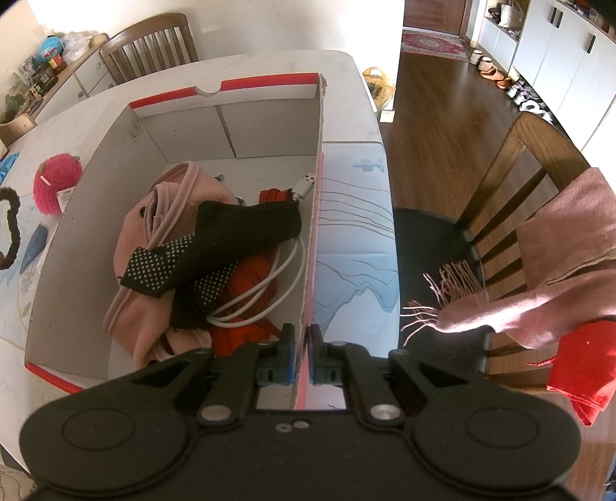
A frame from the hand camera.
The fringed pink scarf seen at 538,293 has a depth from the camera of 12.3 inches.
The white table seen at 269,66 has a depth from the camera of 16.1 inches.
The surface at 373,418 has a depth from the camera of 2.1 inches.
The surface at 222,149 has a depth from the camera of 11.9 inches.
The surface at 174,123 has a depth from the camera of 10.4 inches.
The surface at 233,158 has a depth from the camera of 12.4 inches.
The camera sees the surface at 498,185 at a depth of 18.2 inches.
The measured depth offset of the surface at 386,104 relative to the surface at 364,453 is 46.4 inches.
